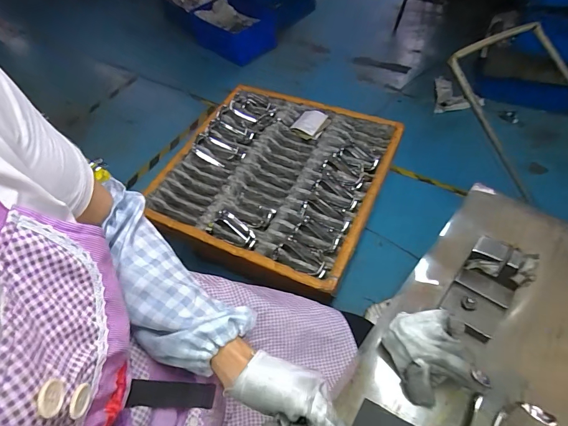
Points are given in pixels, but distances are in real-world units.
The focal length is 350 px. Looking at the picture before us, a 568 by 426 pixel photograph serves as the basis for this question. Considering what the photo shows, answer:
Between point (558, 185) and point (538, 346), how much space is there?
6.209 feet

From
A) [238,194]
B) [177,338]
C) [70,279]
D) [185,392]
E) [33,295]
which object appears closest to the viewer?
[33,295]

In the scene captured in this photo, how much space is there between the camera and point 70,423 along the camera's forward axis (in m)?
0.22

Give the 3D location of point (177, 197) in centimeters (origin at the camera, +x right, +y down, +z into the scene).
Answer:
(-28.6, -4.1, 93.3)

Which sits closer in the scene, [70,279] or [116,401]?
[70,279]

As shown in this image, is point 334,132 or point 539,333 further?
point 334,132

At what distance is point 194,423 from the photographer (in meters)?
0.36

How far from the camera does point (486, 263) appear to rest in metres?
0.41

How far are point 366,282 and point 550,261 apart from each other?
2.941ft

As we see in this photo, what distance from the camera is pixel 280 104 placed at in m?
1.10

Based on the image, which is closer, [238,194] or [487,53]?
[238,194]

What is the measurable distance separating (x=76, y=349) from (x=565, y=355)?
50.0 cm

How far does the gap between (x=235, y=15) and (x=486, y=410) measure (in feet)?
9.05

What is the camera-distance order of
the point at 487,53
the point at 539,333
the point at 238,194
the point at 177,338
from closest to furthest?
the point at 177,338 → the point at 539,333 → the point at 238,194 → the point at 487,53

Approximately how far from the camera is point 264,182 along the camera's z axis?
94.5 cm

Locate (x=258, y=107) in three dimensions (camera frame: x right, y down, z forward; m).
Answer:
(-0.080, -0.335, 1.108)

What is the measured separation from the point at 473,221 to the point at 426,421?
275mm

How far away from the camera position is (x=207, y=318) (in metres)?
0.35

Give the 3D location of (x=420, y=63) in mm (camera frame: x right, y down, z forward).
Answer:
(901, -992, 2309)

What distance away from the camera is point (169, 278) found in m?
0.37

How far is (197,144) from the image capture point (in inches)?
38.72

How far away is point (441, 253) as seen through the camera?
0.48 metres

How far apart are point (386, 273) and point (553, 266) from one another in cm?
88.5
